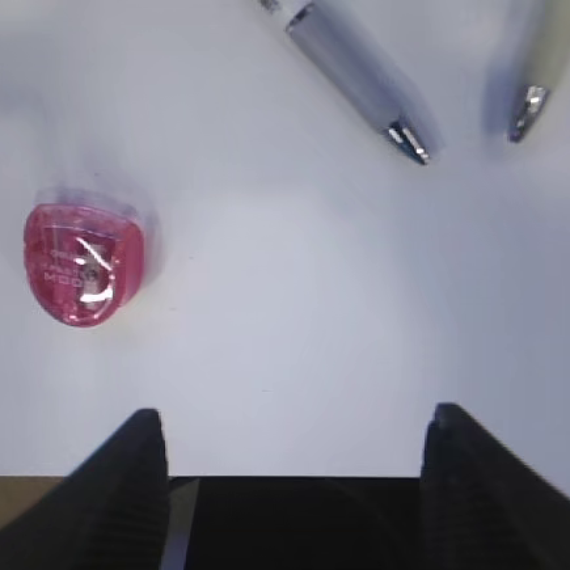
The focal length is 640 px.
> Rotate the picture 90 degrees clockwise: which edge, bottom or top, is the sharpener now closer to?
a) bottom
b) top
b)
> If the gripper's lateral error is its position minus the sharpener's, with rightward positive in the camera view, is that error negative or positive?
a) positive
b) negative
a)
